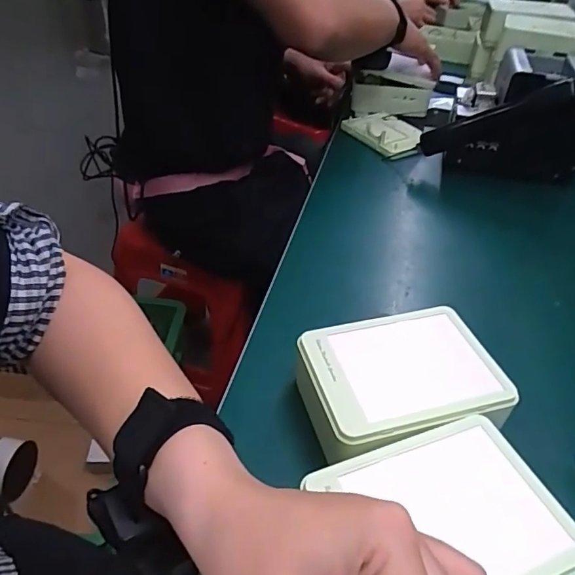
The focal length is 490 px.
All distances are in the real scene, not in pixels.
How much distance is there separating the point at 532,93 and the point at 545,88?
1.7cm

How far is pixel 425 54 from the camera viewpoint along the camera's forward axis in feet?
2.820

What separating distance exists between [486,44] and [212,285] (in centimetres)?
68.0

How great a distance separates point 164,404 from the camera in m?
0.244

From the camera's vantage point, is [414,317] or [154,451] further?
[414,317]

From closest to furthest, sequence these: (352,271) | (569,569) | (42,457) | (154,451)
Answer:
(154,451)
(569,569)
(352,271)
(42,457)

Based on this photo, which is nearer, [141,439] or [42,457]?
[141,439]

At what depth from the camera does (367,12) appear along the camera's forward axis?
0.724 m

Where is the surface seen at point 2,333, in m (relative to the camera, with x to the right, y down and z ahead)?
(-0.153, 0.025, 0.266)

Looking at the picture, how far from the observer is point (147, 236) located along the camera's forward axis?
951 millimetres

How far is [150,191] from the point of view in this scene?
89.1 cm

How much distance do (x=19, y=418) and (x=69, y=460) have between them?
15.2 cm

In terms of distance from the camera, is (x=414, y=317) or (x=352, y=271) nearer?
(x=414, y=317)

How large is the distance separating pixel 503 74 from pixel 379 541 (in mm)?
801

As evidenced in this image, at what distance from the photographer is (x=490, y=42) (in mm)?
897

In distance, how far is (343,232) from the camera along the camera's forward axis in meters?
0.584

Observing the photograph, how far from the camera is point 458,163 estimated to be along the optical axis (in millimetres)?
743

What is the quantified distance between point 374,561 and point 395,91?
34.18 inches

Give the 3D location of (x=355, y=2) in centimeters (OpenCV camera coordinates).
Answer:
(9.6, -39.9, 69.4)

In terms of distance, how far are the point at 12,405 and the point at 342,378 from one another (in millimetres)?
920

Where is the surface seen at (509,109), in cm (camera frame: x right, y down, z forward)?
(29.8, -23.8, 66.4)

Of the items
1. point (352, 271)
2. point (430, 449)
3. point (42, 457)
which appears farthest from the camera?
point (42, 457)

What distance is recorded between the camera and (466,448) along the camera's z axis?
32.3cm
